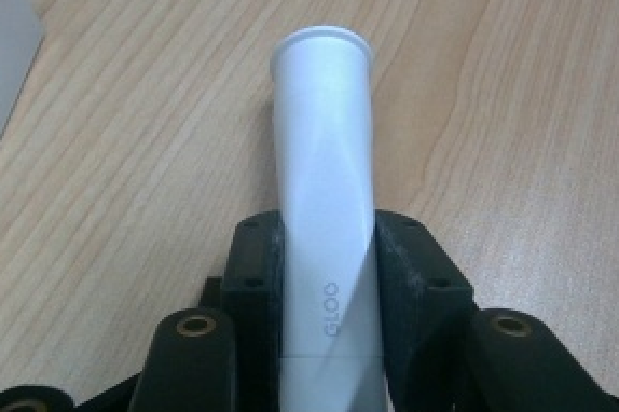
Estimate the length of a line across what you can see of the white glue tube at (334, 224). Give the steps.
Real size ~ 1.8 cm
Edge pixels: (284, 226), (374, 224)
Size in the image = sqrt((374 - 284)**2 + (226 - 224)**2) = 90 px
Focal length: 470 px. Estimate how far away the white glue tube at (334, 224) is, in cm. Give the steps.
Distance from the camera = focal length * real size / size in the image = 470 * 1.8 / 90 = 9.4 cm
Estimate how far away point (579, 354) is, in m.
0.107
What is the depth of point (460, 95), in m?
0.137
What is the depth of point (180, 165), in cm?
12.7
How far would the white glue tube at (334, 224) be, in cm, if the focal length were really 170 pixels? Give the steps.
Distance from the camera = focal length * real size / size in the image = 170 * 1.8 / 90 = 3.4 cm
